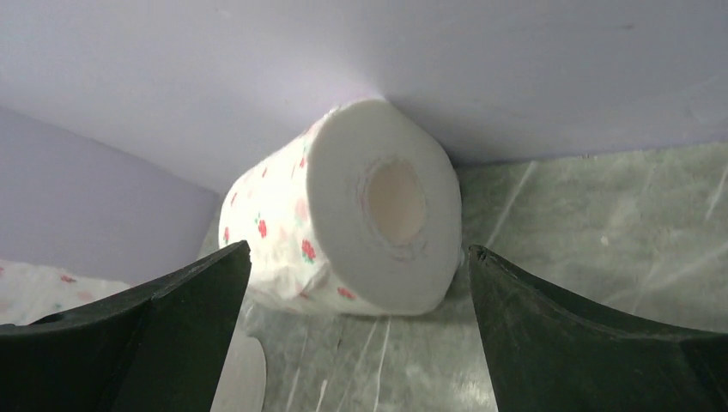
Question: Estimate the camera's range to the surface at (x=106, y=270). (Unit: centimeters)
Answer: Approx. 65.4 cm

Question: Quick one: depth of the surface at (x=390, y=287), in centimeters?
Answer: Approx. 17.6 cm

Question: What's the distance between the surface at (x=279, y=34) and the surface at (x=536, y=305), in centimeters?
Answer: Approx. 15.1 cm

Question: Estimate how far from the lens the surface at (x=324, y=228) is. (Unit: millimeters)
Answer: Approx. 161 mm

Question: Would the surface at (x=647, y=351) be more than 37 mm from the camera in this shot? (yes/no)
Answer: Yes

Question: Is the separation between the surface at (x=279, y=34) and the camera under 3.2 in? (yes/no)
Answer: No

